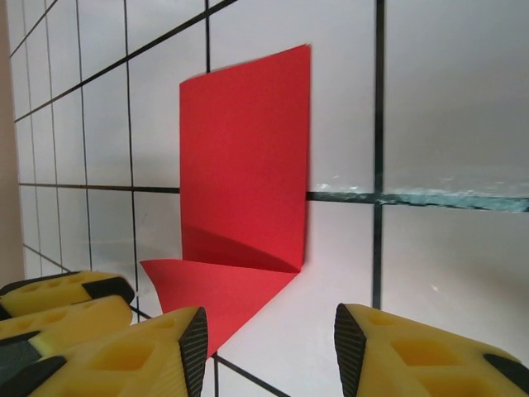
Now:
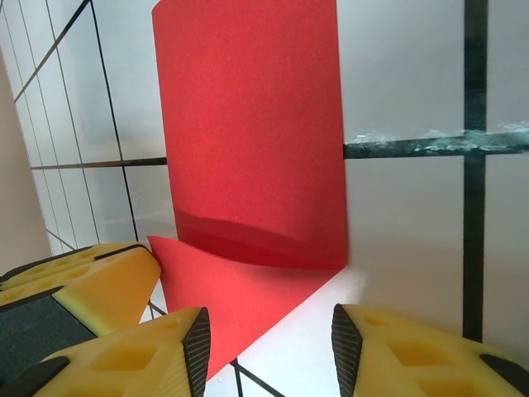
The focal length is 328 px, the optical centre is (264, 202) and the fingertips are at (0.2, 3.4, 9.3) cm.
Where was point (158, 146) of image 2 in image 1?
[170, 178]
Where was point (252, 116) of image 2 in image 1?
[250, 167]
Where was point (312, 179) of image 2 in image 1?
[286, 212]
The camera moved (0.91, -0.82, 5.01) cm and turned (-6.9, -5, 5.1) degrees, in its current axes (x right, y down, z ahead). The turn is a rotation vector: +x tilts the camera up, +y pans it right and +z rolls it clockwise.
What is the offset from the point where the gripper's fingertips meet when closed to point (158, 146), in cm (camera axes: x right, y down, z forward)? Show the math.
Same point in image 1: (170, 178)
Lens distortion: small
With the camera's turn undone = (170, 178) rotated by (6.9, 5, -5.1) degrees = (196, 146)
Disparity in x = 196 - 158 = 38 px
Pixels from centre = 196 - 264 = -68 px
Depth = (focal length · move right - pixels from centre · move ahead) / disparity = (328 · 0.91 - (-68) · 5.01) / 38 = (298.48 - (-340.68)) / 38 = 639.16 / 38 = 16.8 cm
Right of the camera = (x - centre x) · depth / focal length = (158 - 264) · 16.8 / 328 = -5.4 cm
Down from the camera = (y - centre y) · depth / focal length = (146 - 202) · 16.8 / 328 = -2.9 cm
Offset = (right, down, depth) - fingertips = (-5.4, -2.9, 16.8) - (0.2, 3.4, 9.3) = (-5.6, -6.3, 7.5) cm
Between the fingers? no
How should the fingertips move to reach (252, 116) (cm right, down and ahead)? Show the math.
Same point in image 1: (250, 167)
Lens distortion: small
With the camera's turn undone = (250, 167) rotated by (6.9, 5, -5.1) degrees = (274, 127)
Disparity in x = 274 - 252 = 22 px
Pixels from centre = 274 - 264 = 10 px
Depth = (focal length · move right - pixels from centre · move ahead) / disparity = (328 · 0.91 - 10 · 5.01) / 22 = (298.48 - 50.1) / 22 = 248.38 / 22 = 11.3 cm
Right of the camera = (x - centre x) · depth / focal length = (252 - 264) · 11.3 / 328 = -0.4 cm
Down from the camera = (y - centre y) · depth / focal length = (116 - 202) · 11.3 / 328 = -3.0 cm
Offset = (right, down, depth) - fingertips = (-0.4, -3.0, 11.3) - (0.2, 3.4, 9.3) = (-0.6, -6.4, 2.0) cm
Between the fingers? no
